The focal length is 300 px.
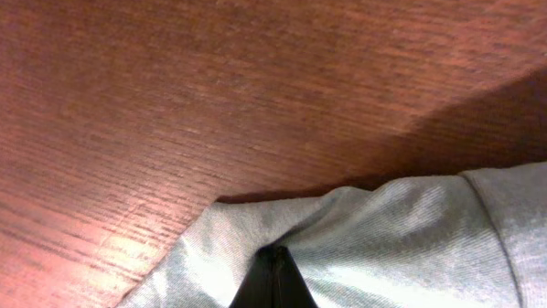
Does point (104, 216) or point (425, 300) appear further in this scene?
point (104, 216)

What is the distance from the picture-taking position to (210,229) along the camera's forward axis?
101mm

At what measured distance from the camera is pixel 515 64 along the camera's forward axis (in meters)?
0.073

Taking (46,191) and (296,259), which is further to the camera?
(46,191)

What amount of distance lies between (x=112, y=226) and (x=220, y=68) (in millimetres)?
74

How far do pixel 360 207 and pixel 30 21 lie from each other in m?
0.130

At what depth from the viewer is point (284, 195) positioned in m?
0.094

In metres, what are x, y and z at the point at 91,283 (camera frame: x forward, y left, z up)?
(0.122, 0.076, -0.054)

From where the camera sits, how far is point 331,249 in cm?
8.9

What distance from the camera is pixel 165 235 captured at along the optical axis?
0.355 ft

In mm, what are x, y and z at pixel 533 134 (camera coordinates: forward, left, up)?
(75, -67, 5)

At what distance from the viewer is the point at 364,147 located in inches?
3.38

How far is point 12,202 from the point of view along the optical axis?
0.125 meters

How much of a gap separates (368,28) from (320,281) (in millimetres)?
77

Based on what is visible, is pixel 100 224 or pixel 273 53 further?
pixel 100 224

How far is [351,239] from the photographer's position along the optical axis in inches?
3.45

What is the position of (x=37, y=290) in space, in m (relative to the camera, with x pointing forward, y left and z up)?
(0.131, 0.105, -0.061)

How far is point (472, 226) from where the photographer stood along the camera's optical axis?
0.078m

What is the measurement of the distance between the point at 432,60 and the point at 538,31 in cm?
2.4

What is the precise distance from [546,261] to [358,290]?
49mm

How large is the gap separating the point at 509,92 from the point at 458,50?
17 millimetres
